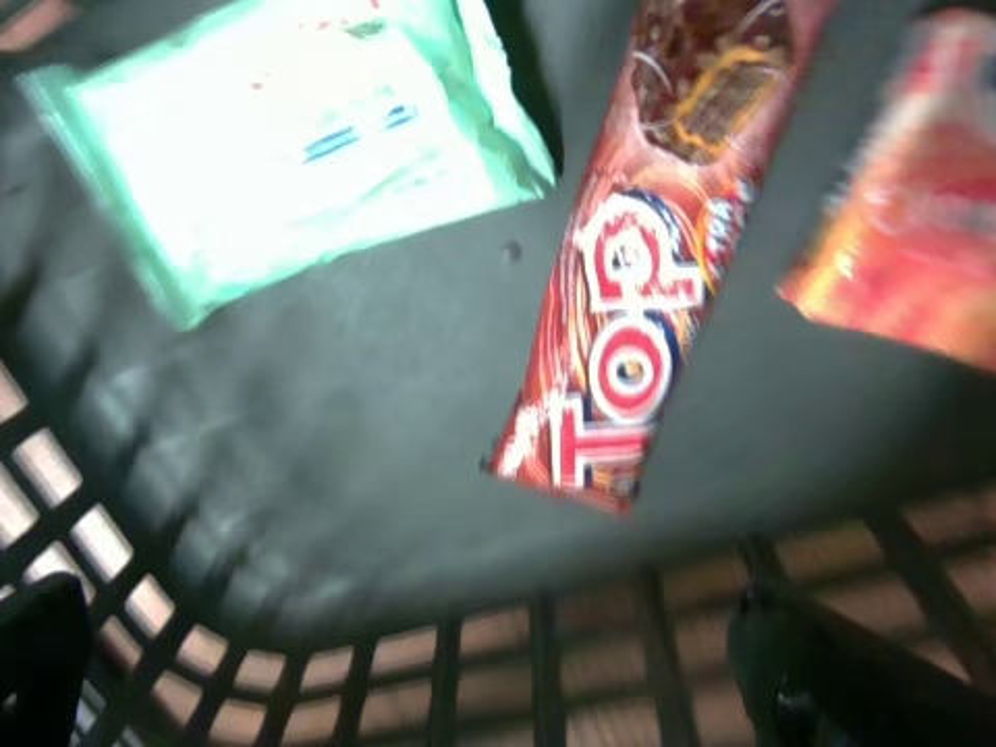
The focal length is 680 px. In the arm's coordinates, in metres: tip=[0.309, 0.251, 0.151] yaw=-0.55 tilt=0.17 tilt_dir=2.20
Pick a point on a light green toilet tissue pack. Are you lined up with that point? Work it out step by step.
Light green toilet tissue pack: at (312, 127)
Where the gripper would land: (467, 322)
Gap right in the image ≈ -0.043 m
Gap up in the image ≈ 0.059 m
Image right, in the arm's axes = (cos(yaw), sin(yaw)) = (cos(-0.55), sin(-0.55)) = (0.853, -0.523)
Image up, in the arm's axes = (-sin(yaw), cos(yaw)) = (0.523, 0.853)
Move = gap right × image right + gap up × image up = -0.043 × (0.853, -0.523) + 0.059 × (0.523, 0.853) = (-0.006, 0.073) m
Goal = tip + move = (0.309, 0.251) + (-0.006, 0.073) = (0.303, 0.324) m
Distance to move = √((-0.006)² + 0.073²) = 0.073 m
Lined up (within 0.02 m)? 0.073 ≥ 0.02, so no
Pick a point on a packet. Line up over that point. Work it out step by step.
Packet: at (718, 50)
Where the gripper would land: (467, 322)
Gap right in the image ≈ 0.060 m
Gap up in the image ≈ 0.079 m
Image right, in the arm's axes = (cos(yaw), sin(yaw)) = (cos(-0.55), sin(-0.55)) = (0.853, -0.523)
Image up, in the arm's axes = (-sin(yaw), cos(yaw)) = (0.523, 0.853)
Move = gap right × image right + gap up × image up = 0.060 × (0.853, -0.523) + 0.079 × (0.523, 0.853) = (0.092, 0.036) m
Goal = tip + move = (0.309, 0.251) + (0.092, 0.036) = (0.401, 0.287) m
Distance to move = √(0.092² + 0.036²) = 0.099 m
Lined up already (within 0.02 m)? 0.099 ≥ 0.02, so no
